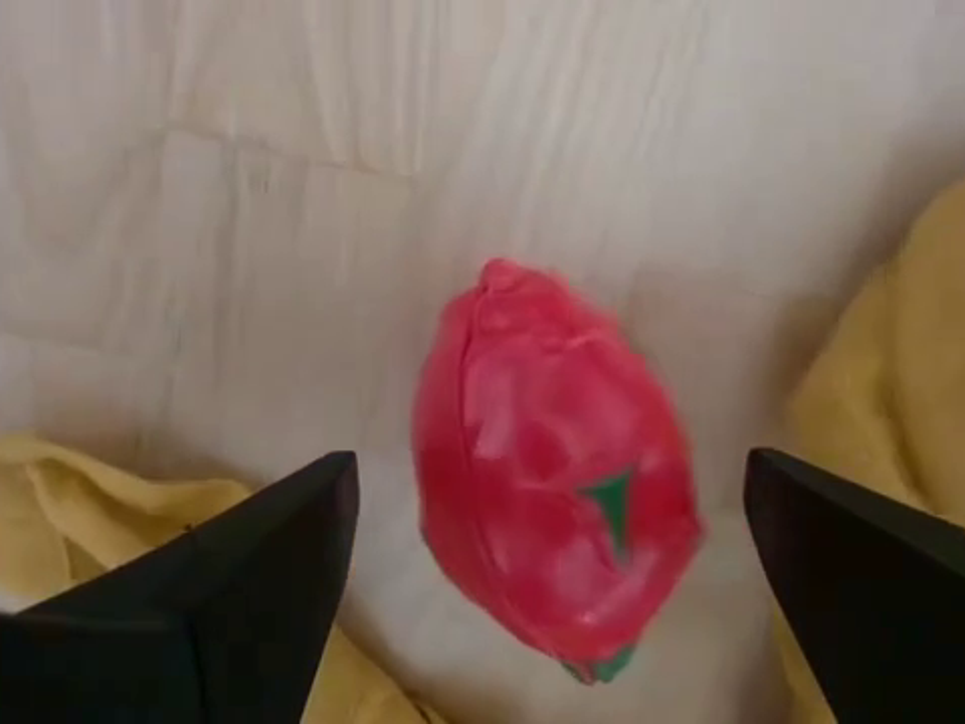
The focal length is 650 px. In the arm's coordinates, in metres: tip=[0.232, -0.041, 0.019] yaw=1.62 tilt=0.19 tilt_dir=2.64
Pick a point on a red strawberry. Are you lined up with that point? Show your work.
Red strawberry: at (549, 479)
Spot straight below the gripper: (547, 475)
Error right in the picture ≈ -0.003 m
Error up in the picture ≈ 0.005 m
Picture right, in the arm's axes = (cos(yaw), sin(yaw)) = (cos(1.62), sin(1.62)) = (-0.049, 0.999)
Picture up, in the arm's axes = (-sin(yaw), cos(yaw)) = (-0.999, -0.049)
Move = error right × picture right + error up × picture up = -0.003 × (-0.049, 0.999) + 0.005 × (-0.999, -0.049) = (-0.005, -0.003) m
Target = tip + move = (0.232, -0.041) + (-0.005, -0.003) = (0.227, -0.044) m
Distance to move = √((-0.005)² + (-0.003)²) = 0.006 m
Lined up (within 0.02 m)? 0.006 < 0.02, so yes
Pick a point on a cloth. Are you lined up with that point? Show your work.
Cloth: at (937, 322)
Spot straight below the gripper: (547, 475)
Error right in the picture ≈ 0.070 m
Error up in the picture ≈ 0.026 m
Picture right, in the arm's axes = (cos(yaw), sin(yaw)) = (cos(1.62), sin(1.62)) = (-0.049, 0.999)
Picture up, in the arm's axes = (-sin(yaw), cos(yaw)) = (-0.999, -0.049)
Move = error right × picture right + error up × picture up = 0.070 × (-0.049, 0.999) + 0.026 × (-0.999, -0.049) = (-0.029, 0.069) m
Target = tip + move = (0.232, -0.041) + (-0.029, 0.069) = (0.203, 0.028) m
Distance to move = √((-0.029)² + 0.069²) = 0.075 m
Lined up (within 0.02 m)? 0.075 ≥ 0.02, so no
